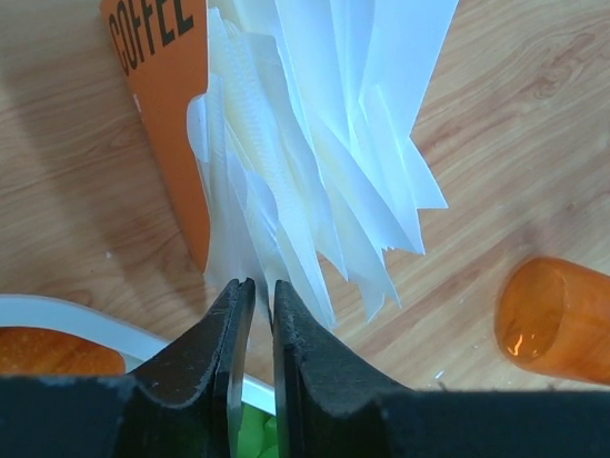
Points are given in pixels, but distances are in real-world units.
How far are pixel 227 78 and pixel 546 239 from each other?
341 mm

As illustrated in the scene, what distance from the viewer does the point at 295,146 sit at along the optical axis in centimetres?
14.0

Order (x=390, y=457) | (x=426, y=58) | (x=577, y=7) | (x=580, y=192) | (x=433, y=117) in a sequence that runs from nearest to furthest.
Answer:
(x=390, y=457)
(x=426, y=58)
(x=433, y=117)
(x=577, y=7)
(x=580, y=192)

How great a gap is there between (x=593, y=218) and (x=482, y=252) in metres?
0.133

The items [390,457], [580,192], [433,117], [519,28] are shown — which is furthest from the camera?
[580,192]

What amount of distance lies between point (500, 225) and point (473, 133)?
7.2 centimetres

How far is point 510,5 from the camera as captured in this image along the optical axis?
347 millimetres

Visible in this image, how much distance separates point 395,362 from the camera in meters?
0.327

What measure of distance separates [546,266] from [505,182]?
7.0 centimetres

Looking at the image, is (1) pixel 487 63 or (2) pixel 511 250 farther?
(2) pixel 511 250

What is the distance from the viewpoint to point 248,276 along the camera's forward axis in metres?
0.163

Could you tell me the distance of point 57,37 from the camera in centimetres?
20.5

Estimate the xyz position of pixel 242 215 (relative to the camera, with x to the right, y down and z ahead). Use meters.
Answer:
(-0.019, -0.004, 0.145)

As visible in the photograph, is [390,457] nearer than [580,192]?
Yes

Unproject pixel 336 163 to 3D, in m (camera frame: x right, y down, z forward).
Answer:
(0.009, -0.019, 0.145)

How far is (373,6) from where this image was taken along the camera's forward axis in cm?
12.1

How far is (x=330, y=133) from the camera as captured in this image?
0.456 ft

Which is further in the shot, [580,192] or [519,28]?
[580,192]

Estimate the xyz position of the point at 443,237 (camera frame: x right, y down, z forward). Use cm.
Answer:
(9.4, 0.6, 33.7)

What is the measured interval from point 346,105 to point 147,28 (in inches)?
2.99

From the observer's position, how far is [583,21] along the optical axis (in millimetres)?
389

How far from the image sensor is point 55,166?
210mm

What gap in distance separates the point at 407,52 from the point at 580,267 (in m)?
0.297
